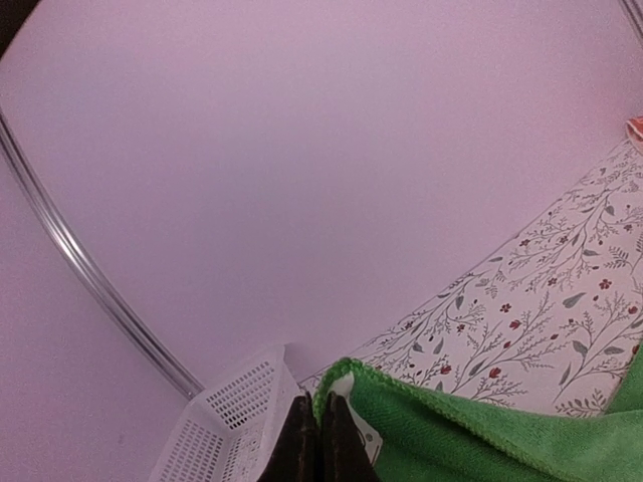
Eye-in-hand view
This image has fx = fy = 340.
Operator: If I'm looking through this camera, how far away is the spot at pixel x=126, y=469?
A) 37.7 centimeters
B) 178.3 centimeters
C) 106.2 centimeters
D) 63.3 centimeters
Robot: A) 37.7 centimeters
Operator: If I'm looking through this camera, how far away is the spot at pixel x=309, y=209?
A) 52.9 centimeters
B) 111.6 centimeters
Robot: A) 52.9 centimeters
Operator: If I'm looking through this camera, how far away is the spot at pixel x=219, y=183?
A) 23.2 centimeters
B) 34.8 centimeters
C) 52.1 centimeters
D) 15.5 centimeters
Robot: C) 52.1 centimeters
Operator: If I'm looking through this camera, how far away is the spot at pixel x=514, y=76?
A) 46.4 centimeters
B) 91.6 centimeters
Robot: A) 46.4 centimeters
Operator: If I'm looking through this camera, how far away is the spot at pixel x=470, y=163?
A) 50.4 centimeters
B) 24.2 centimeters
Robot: A) 50.4 centimeters
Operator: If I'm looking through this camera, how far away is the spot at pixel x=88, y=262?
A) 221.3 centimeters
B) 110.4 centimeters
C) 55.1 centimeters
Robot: C) 55.1 centimeters
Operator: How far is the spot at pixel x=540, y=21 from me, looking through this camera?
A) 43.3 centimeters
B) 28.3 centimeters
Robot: A) 43.3 centimeters
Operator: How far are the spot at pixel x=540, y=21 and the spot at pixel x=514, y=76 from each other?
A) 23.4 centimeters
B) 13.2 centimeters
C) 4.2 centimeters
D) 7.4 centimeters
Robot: B) 13.2 centimeters
